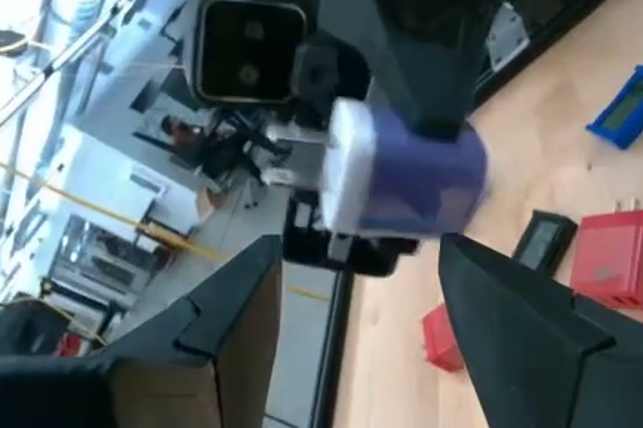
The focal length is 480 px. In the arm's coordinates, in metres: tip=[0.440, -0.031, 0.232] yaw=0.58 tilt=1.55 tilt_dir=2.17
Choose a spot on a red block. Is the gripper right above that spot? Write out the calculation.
Red block: pixel (621, 258)
Going straight down, the gripper lands: below the image
Error right in the image ≈ 0.023 m
Error up in the image ≈ 0.154 m
Image right, in the arm's axes = (cos(yaw), sin(yaw)) = (cos(0.58), sin(0.58)) = (0.836, 0.548)
Image up, in the arm's axes = (-sin(yaw), cos(yaw)) = (-0.548, 0.836)
Move = error right × image right + error up × image up = 0.023 × (0.836, 0.548) + 0.154 × (-0.548, 0.836) = (-0.065, 0.141) m
Target = tip + move = (0.440, -0.031) + (-0.065, 0.141) = (0.375, 0.110) m
Distance to move = √((-0.065)² + 0.141²) = 0.155 m
Lined up (within 0.02 m)? 0.155 ≥ 0.02, so no
